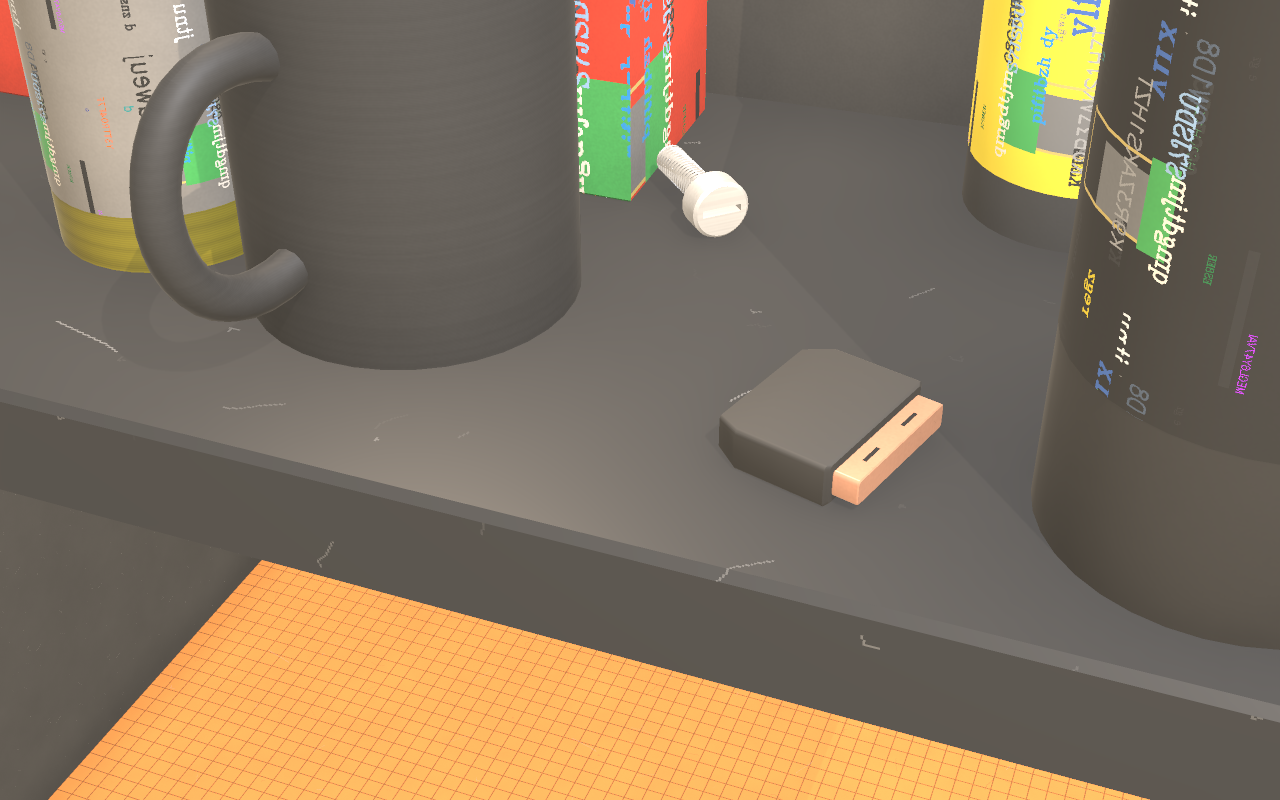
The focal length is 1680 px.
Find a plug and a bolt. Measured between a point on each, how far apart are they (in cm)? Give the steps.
Plug: at (828, 426), depth ≈ 33.7 cm
Bolt: at (704, 193), depth ≈ 41.3 cm
Offset in the image plane ≈ 6.0 cm
Depth offset = 41.3 - 33.7 = 7.6 cm
Total distance = sqrt(offset in the image plane^2 + depth offset^2) = sqrt(6.0^2 + 7.6^2) = 9.7 cm
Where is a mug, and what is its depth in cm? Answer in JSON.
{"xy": [377, 175], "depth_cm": 34.5}
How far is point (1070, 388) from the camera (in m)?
0.304
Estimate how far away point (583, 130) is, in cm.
43.0
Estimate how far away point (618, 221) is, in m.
0.429
